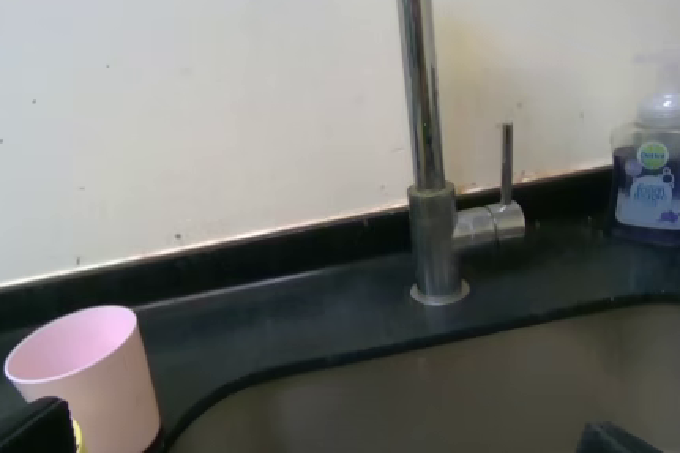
### With the camera turned upside down around its lens axis, which side of the pink cup seen at (90,381) would the soap bottle seen at (668,153) be on, right or left?
Left.

### If someone named the wrong side of the tap seen at (428,141) for the pink cup seen at (90,381) from the camera's view, which side would the error say: left or right?
Right.

### With the picture turned half a revolution, where would the gripper lie relative to the soap bottle seen at (668,153), right or left?
Right.

### Discarding the one that sits lower in the picture, which of the pink cup seen at (90,381) or the soap bottle seen at (668,153) is kept?
The soap bottle.

